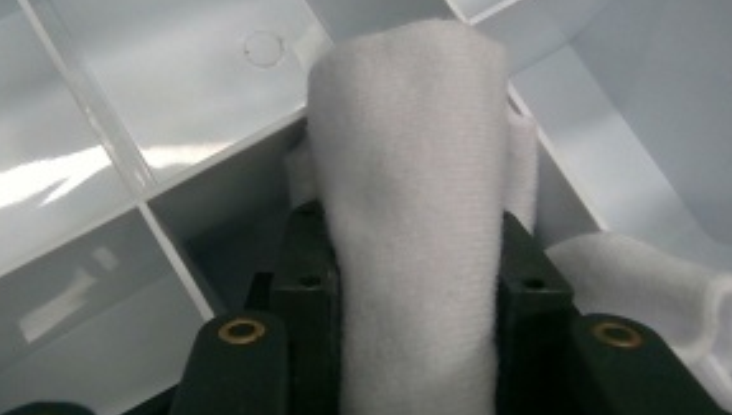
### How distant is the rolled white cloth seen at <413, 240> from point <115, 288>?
142 millimetres

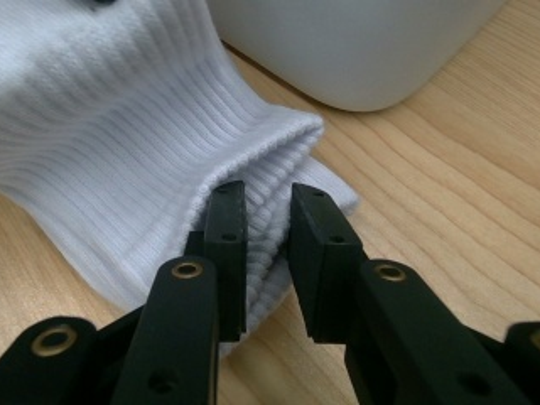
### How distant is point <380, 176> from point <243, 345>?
77 millimetres

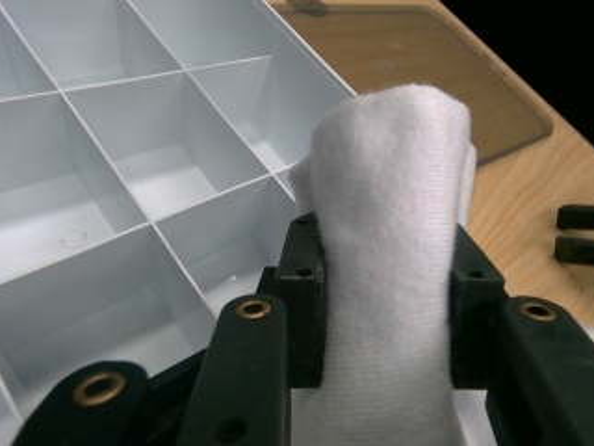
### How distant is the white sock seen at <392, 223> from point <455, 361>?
29 millimetres

